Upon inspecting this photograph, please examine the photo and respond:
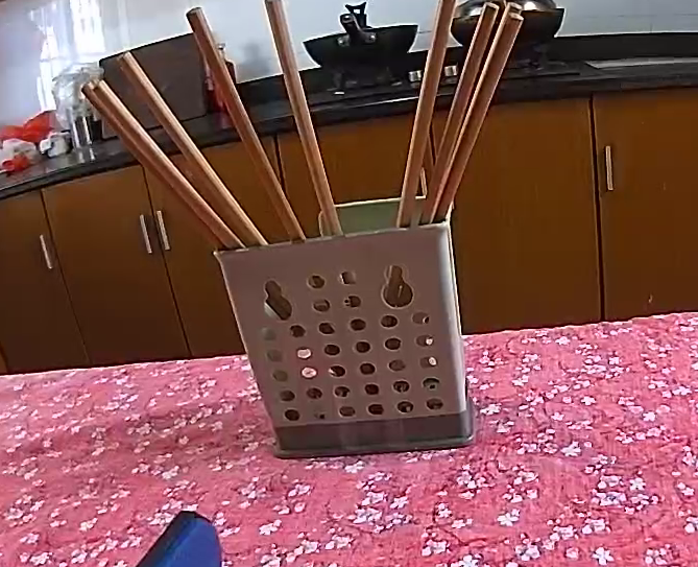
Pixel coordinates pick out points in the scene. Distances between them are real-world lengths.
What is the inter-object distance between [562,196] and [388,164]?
0.425 m

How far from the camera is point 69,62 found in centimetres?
221.3

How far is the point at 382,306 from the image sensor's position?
358 mm

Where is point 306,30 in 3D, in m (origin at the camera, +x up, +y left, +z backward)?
(0.823, 0.168, -2.007)

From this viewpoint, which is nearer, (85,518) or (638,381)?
(85,518)

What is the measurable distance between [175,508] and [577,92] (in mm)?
1317

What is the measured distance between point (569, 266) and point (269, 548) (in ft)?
4.440

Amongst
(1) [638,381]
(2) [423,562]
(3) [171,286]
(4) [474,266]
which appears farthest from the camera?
(3) [171,286]

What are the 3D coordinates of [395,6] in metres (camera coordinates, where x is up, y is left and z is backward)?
(0.882, -0.116, -1.925)

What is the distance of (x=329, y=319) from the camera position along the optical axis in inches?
14.42

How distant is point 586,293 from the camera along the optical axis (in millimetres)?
1545

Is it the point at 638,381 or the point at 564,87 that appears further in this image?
the point at 564,87

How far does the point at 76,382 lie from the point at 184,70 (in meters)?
1.713

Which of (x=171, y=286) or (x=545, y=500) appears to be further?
(x=171, y=286)

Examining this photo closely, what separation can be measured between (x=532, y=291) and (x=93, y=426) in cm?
127.5

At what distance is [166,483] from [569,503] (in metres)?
0.256

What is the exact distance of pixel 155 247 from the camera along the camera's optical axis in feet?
5.641

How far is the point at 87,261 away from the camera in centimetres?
178.2

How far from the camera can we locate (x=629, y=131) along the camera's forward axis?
1.380 m

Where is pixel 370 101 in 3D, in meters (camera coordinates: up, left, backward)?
(0.437, -0.042, -1.518)

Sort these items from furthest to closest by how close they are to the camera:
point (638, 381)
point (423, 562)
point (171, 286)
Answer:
point (171, 286), point (638, 381), point (423, 562)

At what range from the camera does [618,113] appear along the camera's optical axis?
1.373 meters

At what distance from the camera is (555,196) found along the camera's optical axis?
58.03 inches
